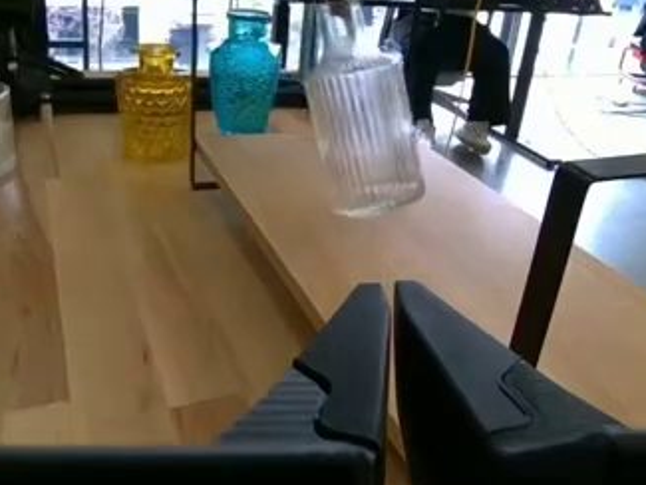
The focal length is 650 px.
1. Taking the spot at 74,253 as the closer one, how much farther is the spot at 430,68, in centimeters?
about 253.7 cm
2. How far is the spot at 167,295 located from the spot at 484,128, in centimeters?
about 300.3 cm
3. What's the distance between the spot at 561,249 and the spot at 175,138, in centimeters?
about 48.8 cm
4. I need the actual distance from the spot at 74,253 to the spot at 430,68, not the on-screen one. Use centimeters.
about 275.3 cm
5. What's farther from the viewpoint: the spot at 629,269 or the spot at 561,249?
the spot at 629,269
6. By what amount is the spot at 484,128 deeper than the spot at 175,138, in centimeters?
about 260.6 cm
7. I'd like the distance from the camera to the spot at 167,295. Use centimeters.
about 41.3 cm
